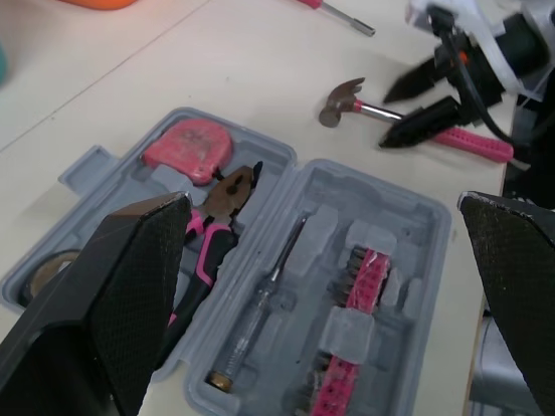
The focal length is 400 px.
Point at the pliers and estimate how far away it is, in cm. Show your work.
Pixel: (212, 219)
Edges: (175, 345), (232, 172)
Size in the image = √((232 − 175)² + (345 − 172)²) = 182 px
True size ≈ 12.9 cm
Depth = focal length × true size ÷ size in the image = 400 × 12.9 ÷ 182 = 28.4 cm
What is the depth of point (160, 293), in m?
0.080
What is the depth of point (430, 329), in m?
0.258
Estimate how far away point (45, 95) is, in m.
0.371
